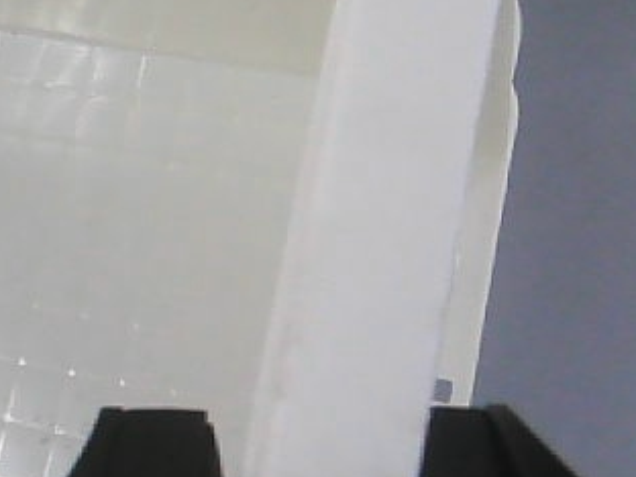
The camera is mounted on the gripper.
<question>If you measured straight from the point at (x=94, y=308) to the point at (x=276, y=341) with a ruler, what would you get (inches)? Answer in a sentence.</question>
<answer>It comes to 9.7 in.</answer>
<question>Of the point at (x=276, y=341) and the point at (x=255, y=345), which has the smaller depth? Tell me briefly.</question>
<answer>The point at (x=276, y=341), I think.</answer>
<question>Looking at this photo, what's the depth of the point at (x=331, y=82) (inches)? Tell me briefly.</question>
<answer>Maybe 4.3 in.</answer>
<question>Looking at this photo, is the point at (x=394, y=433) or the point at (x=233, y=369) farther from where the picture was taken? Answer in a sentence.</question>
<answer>It would be the point at (x=233, y=369).</answer>
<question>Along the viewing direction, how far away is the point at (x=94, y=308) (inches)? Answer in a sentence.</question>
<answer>The camera is 13.3 in from the point at (x=94, y=308).</answer>
